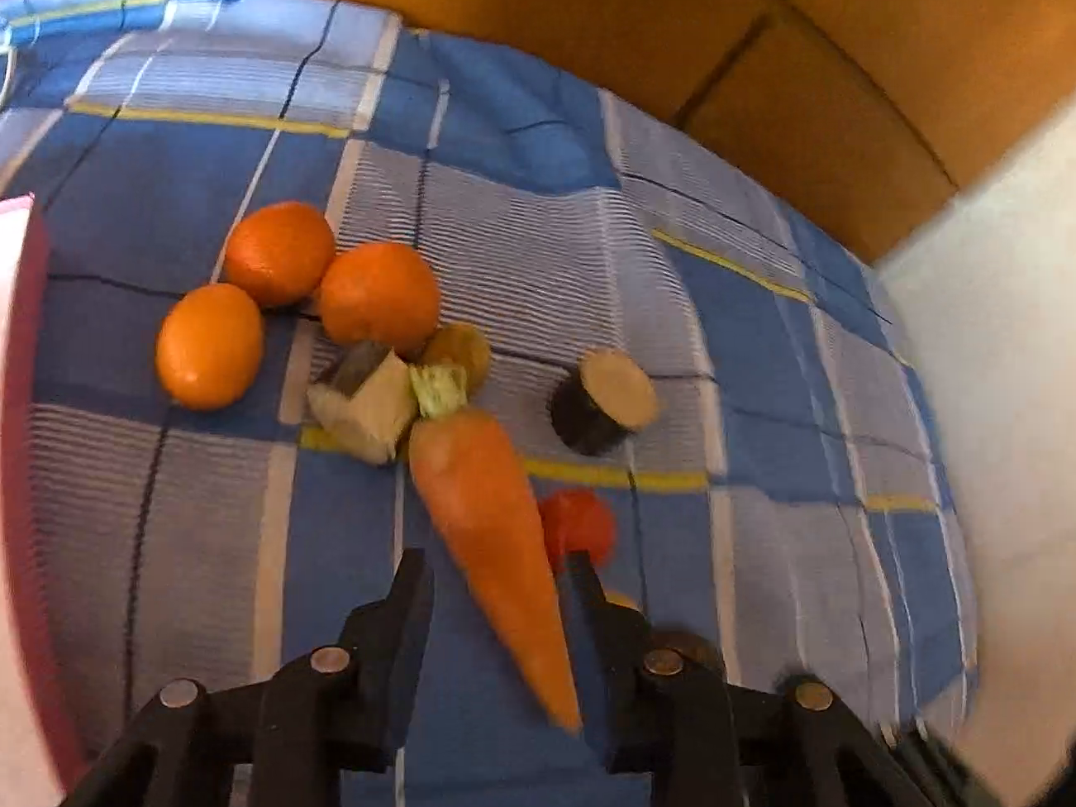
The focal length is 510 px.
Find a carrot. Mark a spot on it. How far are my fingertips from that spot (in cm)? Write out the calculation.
Where the fingertips would meet: pixel (492, 562), depth ~ 13.1 cm
Carrot: pixel (472, 482), depth ~ 14.1 cm
Ahead = object depth - fingertip depth = 14.1 - 13.1 = 1.0 cm
Right of the fingertips ~ -0.5 cm
Down from the fingertips ~ -2.0 cm
Straight-line distance = sqrt(ahead**2 + right**2 + down**2) = sqrt(1.0**2 + (-0.5)**2 + (-2.0)**2) = 2.3 cm
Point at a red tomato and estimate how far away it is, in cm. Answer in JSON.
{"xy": [578, 519], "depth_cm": 15.8}
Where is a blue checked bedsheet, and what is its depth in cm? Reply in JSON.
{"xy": [784, 508], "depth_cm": 23.2}
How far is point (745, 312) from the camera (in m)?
0.285
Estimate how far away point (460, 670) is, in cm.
14.4
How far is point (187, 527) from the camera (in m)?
0.129
